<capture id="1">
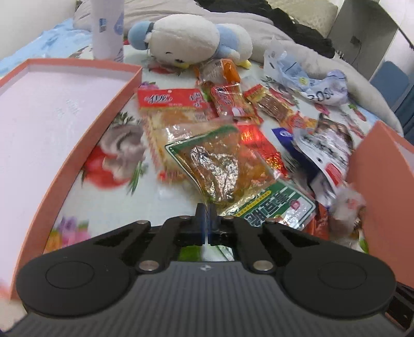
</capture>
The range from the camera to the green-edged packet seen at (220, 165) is one hundred eighty-six millimetres.
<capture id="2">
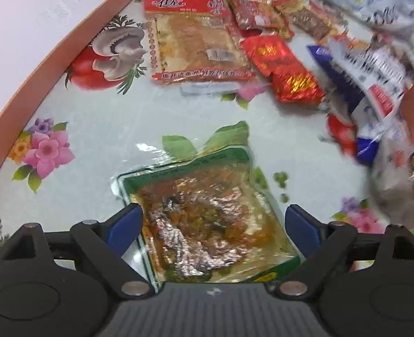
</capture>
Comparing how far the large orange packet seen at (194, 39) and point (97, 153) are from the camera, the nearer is point (97, 153).
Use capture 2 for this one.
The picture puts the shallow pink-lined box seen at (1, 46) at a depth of two hundred seven millimetres.
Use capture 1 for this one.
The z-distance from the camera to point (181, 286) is fifty-one millimetres.
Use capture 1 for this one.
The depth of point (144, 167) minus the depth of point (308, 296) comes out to one hundred fifty-nine millimetres.
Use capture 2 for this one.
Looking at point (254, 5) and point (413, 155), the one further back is point (254, 5).
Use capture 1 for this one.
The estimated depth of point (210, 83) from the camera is three hundred fourteen millimetres.
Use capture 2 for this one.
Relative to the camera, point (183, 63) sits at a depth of two hundred thirty-eight millimetres.
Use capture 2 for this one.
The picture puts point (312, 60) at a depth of two hundred eighty-four millimetres.
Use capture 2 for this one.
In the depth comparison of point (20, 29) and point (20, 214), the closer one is point (20, 214).
